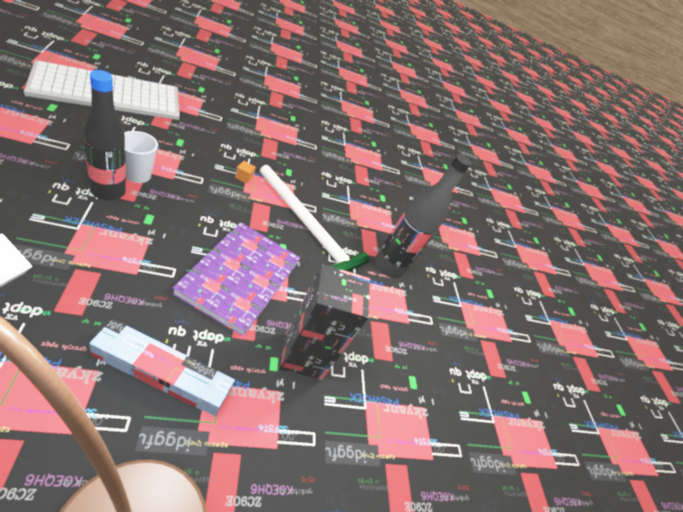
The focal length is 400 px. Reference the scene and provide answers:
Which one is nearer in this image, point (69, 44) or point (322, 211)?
point (322, 211)

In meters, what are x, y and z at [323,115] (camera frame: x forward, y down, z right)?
(1.252, -0.436, -0.054)

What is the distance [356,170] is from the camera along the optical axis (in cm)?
112.0

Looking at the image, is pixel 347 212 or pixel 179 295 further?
pixel 347 212

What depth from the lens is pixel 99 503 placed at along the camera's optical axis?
1.501ft

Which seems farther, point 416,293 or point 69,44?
point 69,44

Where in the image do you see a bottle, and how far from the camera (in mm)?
(104, 141), 660 mm

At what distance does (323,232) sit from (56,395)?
67.9 cm

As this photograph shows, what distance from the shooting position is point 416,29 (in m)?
2.254

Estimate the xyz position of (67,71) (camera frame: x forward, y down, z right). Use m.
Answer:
(0.927, -0.425, -0.631)

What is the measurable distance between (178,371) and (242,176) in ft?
1.604

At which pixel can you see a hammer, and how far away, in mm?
(314, 226), 876 mm

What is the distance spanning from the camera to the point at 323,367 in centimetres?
64.3

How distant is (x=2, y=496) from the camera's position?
44.6cm

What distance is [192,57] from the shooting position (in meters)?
1.193

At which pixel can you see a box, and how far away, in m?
(161, 367), 0.558 m

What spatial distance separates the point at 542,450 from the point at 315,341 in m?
0.494

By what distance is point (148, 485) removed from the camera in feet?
1.588

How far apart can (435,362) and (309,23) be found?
155.2 centimetres

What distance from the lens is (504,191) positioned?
1360mm
